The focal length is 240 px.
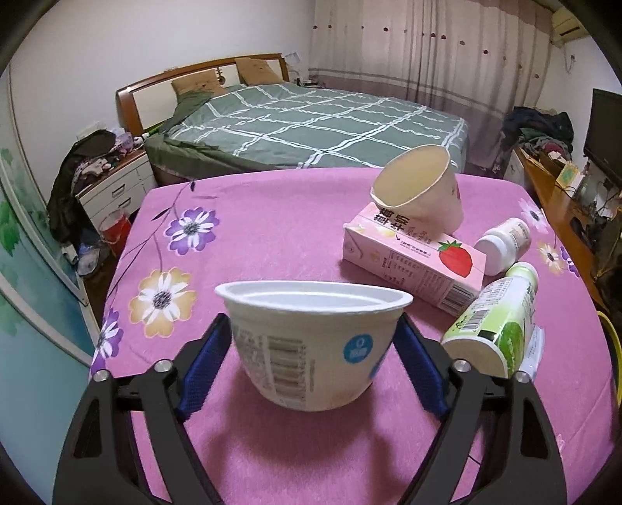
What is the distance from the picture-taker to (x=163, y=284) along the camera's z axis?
0.641 ft

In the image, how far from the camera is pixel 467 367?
6.4 centimetres

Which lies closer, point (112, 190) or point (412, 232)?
point (412, 232)

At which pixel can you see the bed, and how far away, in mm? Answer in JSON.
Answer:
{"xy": [311, 124], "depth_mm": 1082}

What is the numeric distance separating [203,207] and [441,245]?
250 mm

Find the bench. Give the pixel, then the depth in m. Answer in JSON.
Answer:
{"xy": [241, 241], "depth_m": 0.228}

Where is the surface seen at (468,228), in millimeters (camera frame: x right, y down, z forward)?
(191, -31, 239)

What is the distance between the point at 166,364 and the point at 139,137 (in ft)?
6.524

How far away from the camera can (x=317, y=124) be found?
1080mm

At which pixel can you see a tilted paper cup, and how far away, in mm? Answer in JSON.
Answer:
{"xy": [422, 192], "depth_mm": 171}

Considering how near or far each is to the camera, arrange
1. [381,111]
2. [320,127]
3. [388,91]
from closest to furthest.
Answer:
[320,127]
[381,111]
[388,91]

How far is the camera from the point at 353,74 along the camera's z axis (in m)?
2.346

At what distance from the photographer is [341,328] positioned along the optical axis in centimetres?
7.8

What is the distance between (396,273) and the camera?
0.185m

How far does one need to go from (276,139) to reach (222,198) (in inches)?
30.62

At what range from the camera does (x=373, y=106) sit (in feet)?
4.816

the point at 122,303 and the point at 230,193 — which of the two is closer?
the point at 122,303

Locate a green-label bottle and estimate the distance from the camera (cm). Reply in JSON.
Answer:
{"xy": [496, 323], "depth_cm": 9.9}

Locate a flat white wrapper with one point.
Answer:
(533,350)

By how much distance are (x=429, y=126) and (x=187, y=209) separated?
4.728ft

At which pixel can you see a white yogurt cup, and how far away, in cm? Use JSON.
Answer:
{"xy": [313, 342], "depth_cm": 7.8}

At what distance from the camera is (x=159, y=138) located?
124.9cm

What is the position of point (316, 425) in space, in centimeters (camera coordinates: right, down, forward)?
(0.5, 10.7, 12.2)
